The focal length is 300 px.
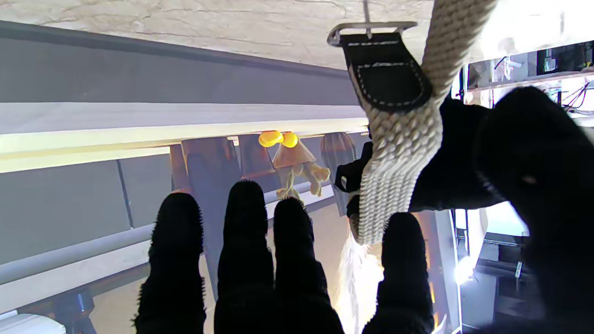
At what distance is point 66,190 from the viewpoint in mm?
324

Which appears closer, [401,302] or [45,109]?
[401,302]

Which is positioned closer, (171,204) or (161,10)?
(171,204)

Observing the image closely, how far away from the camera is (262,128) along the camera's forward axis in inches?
20.99

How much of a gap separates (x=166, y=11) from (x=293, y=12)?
0.466ft

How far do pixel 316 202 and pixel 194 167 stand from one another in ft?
0.887

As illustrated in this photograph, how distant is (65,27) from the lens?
33.8 cm

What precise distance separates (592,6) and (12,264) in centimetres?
77.7

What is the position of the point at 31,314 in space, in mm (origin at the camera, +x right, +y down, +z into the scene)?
(-262, 146, 290)

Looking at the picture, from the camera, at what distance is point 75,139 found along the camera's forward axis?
33.6 cm

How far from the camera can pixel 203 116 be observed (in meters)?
0.455

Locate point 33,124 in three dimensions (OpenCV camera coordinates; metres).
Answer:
(-0.274, -0.044, 0.312)

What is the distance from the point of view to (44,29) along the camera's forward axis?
0.329 metres

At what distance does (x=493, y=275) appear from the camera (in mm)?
4130

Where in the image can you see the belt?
[399, 164]

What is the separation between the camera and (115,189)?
35.7 cm

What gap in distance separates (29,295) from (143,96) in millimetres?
252

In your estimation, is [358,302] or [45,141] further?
[358,302]
